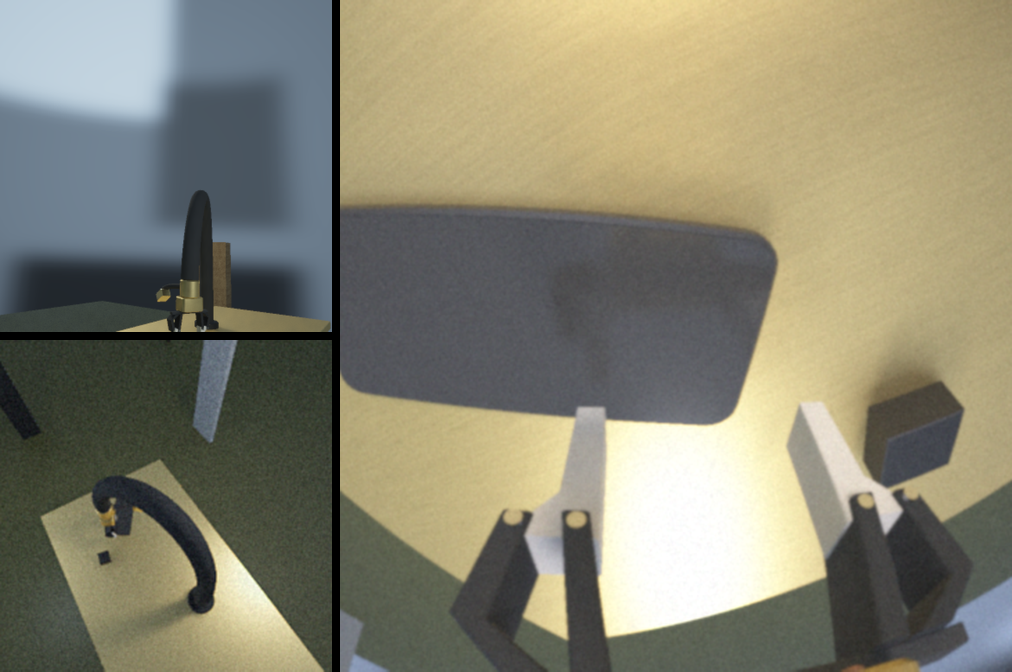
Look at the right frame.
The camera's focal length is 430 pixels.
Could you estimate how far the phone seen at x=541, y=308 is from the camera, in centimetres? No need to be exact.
13 centimetres
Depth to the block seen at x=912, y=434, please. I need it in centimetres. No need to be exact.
16 centimetres
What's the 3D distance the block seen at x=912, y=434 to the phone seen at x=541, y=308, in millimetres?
155 millimetres
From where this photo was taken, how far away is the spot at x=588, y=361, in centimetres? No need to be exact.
14 centimetres
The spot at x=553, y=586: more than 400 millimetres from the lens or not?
no
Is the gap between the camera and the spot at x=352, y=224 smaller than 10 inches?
yes
